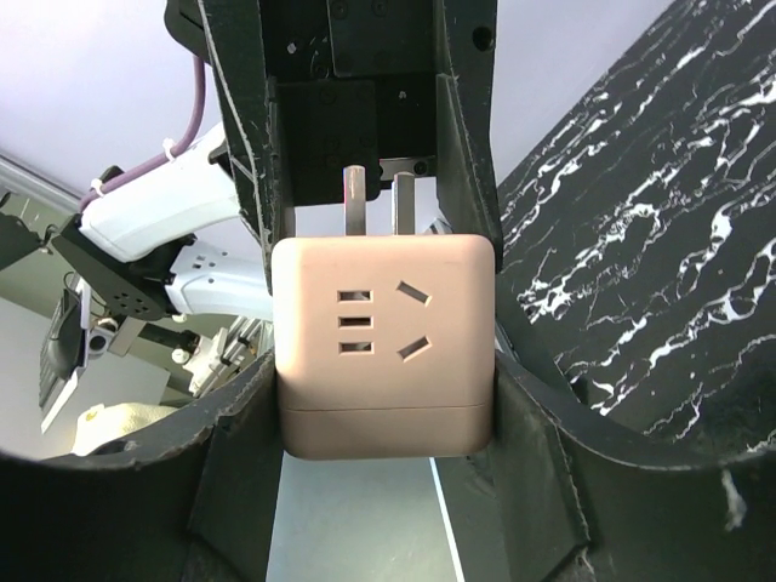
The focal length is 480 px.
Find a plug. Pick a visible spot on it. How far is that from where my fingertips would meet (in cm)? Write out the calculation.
Where the fingertips would meet: at (387, 358), depth ≈ 14.9 cm
Plug: at (386, 318), depth ≈ 11.9 cm
Forward = object depth - fingertip depth = 11.9 - 14.9 = -3.0 cm
Right of the fingertips ≈ 0.0 cm
Down from the fingertips ≈ -1.4 cm
Straight-line distance = √(forward² + right² + down²) = √((-3.0)² + 0.0² + (-1.4)²) = 3.3 cm
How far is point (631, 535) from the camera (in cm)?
6.1
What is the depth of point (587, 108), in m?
0.60
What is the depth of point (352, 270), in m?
0.12
